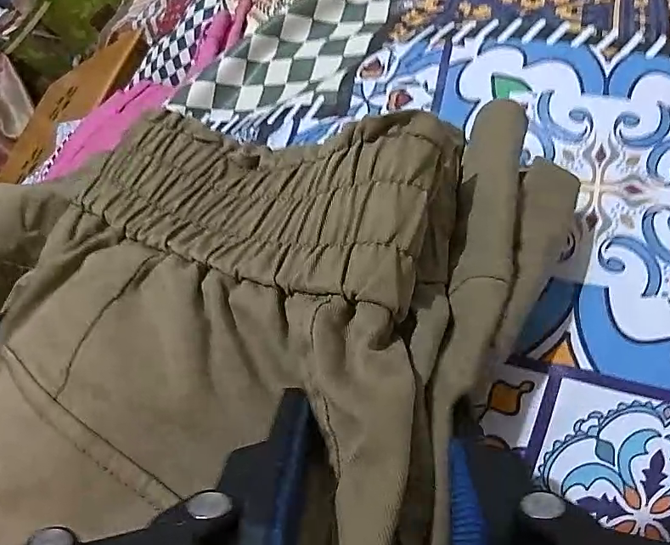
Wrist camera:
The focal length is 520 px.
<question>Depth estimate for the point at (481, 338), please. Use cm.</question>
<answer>11.8cm</answer>
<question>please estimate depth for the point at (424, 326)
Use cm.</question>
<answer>12.4cm</answer>
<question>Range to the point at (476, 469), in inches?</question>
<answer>3.4in</answer>
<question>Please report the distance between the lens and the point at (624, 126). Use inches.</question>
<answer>6.1in</answer>
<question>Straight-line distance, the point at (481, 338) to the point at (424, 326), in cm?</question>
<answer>1.4cm</answer>
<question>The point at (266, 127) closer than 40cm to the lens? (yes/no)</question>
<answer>Yes</answer>
